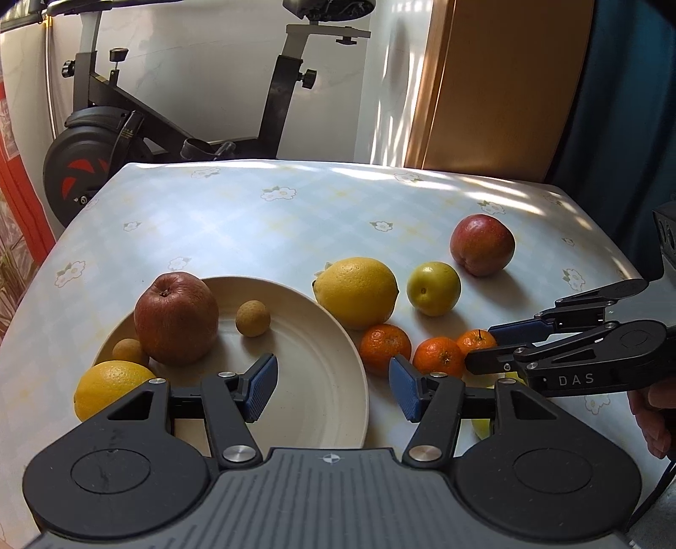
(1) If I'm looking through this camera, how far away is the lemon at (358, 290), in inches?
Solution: 8.9 in
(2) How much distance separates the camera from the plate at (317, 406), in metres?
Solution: 0.203 m
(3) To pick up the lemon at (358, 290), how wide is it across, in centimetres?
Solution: 5.9 cm
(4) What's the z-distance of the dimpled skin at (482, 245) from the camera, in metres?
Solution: 0.285 m
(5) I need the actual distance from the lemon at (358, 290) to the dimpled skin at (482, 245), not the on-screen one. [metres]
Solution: 0.148 m
